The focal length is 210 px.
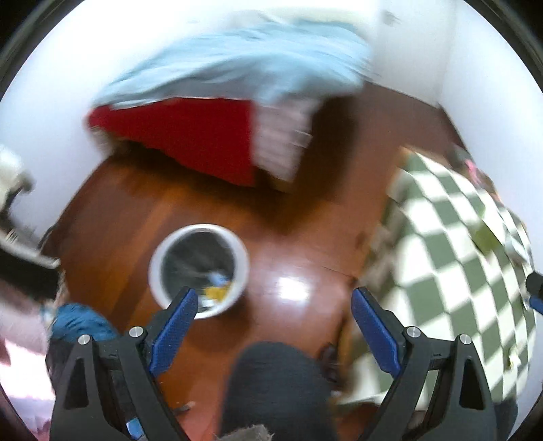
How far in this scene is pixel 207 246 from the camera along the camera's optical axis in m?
0.613

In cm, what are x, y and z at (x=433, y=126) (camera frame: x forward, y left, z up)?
(140.6, -156.7, 102.0)

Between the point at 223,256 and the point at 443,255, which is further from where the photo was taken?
the point at 223,256

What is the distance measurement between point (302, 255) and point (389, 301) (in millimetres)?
514

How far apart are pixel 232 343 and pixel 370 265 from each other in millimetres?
512

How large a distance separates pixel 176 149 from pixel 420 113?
7.454ft

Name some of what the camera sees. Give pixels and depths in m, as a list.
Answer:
- bin [198, 269]: 0.673 m
- green-and-white checked rug [451, 251]: 0.296 m
- wooden floor [292, 244]: 0.820 m
- bed [238, 64]: 0.450 m

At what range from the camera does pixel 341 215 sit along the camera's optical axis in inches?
34.74

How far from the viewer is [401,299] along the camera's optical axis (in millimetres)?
269

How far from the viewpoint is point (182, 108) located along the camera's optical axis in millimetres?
663

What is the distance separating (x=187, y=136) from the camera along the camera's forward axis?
0.777 m

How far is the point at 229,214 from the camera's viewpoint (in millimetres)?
909

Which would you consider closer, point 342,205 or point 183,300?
point 183,300

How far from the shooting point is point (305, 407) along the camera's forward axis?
0.582 ft

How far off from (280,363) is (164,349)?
22.5 centimetres

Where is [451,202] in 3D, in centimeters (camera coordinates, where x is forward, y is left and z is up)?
(35.7, -42.2, 6.7)

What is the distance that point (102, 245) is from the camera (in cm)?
85.0

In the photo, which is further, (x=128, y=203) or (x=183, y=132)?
(x=128, y=203)
